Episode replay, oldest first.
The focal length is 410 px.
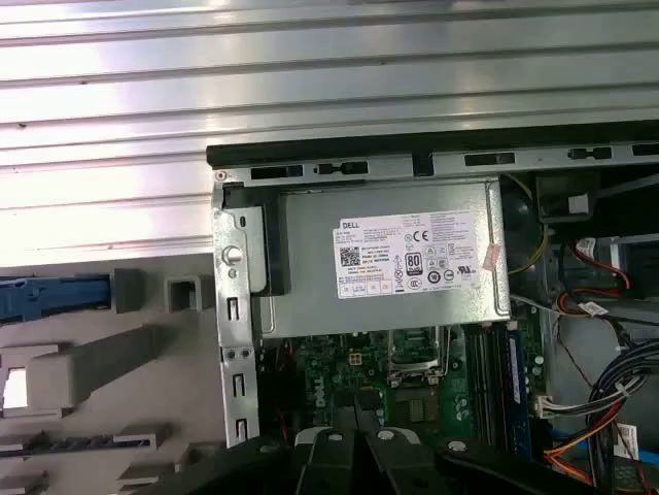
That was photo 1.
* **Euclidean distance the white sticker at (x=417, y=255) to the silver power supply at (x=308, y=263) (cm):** 5.9
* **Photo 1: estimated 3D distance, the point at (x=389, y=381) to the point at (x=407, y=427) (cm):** 4.4
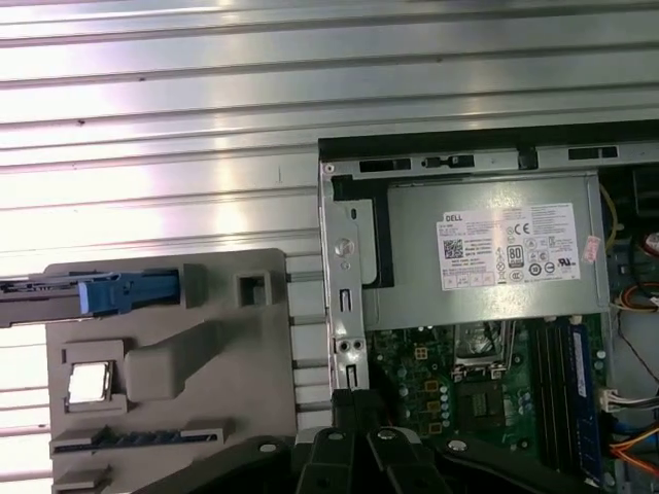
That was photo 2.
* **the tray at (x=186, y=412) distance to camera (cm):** 36.2
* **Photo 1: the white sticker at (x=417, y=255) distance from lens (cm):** 22.0
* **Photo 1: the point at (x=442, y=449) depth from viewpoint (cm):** 10.7
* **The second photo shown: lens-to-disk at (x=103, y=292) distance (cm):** 21.8
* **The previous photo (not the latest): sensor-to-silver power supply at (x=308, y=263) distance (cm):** 21.9
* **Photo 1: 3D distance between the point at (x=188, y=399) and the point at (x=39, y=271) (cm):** 18.1
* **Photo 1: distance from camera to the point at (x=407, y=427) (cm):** 35.5
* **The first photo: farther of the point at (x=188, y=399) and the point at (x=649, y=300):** point at (x=188, y=399)
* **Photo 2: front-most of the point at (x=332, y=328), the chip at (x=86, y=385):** point at (x=332, y=328)
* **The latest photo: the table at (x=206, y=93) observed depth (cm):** 38.4
